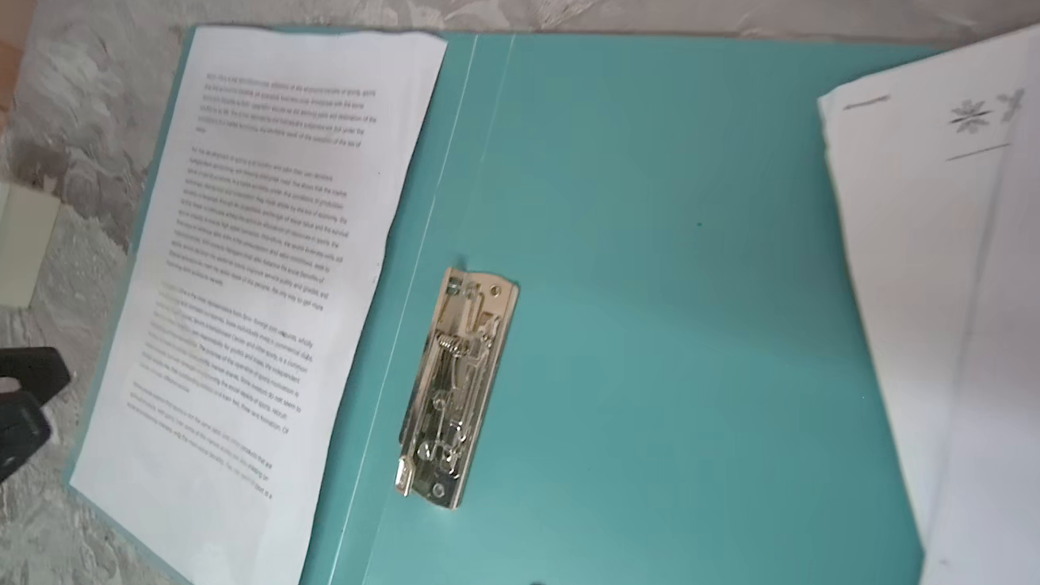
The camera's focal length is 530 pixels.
Query: A tight bounding box around the teal folder must grow to also include the metal clip. Which side edge has to be pushed outward, the left or right one?
Result: Left
Query: If the teal folder and the metal clip exchange spots in this image, where does the metal clip sit relative to the teal folder, right or left?
Result: Right
Query: If a scanner read this picture from top to bottom, which of the teal folder or the metal clip would get scanned first?
Result: The metal clip
Query: Going from the bottom of the image toward the top, which do you get to later: the metal clip or the teal folder?
Result: The metal clip
